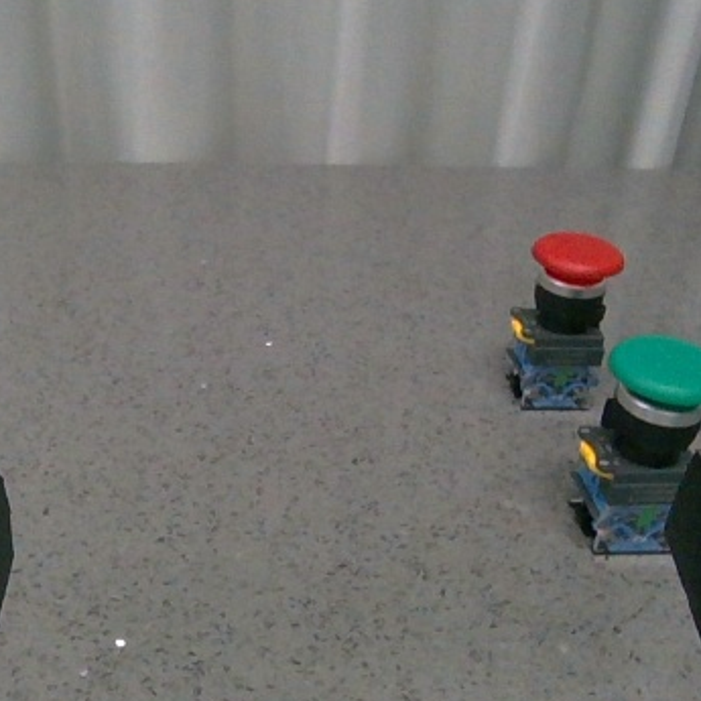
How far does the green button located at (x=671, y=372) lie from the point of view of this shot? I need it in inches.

~10.6 in

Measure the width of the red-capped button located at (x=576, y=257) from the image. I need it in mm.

~36 mm

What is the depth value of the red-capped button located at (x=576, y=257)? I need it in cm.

~34.4 cm

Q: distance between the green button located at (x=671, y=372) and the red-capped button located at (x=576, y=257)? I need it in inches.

~3.4 in

